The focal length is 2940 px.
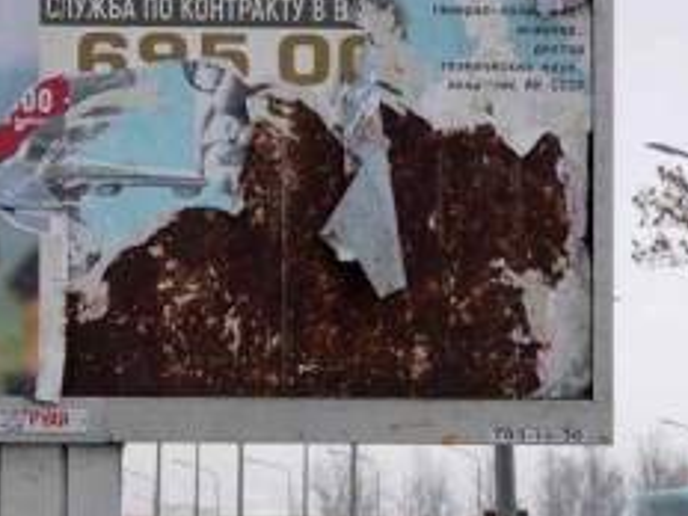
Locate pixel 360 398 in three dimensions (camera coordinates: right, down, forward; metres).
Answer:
(0.13, 1.09, 22.84)

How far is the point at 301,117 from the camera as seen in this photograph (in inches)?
893

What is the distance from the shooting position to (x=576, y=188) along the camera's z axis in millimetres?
23208

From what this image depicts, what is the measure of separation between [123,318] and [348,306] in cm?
176

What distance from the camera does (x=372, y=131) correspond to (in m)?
22.8

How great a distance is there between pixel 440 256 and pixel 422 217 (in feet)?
1.09

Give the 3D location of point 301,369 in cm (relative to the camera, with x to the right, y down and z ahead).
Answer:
(-33, 86, 2287)

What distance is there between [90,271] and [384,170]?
2.41 meters

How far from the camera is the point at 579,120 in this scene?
2315cm

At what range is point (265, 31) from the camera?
22.6 m

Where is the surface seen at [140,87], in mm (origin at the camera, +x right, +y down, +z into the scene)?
(-1552, -1304, 22478)

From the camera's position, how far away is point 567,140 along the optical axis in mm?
23129

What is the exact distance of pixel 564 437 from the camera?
2297cm

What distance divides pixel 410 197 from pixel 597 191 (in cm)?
149

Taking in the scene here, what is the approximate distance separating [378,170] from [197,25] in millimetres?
1810

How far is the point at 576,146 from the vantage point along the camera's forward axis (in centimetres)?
2313

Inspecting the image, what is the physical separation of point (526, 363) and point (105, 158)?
365 cm

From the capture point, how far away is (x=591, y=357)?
75.8 ft
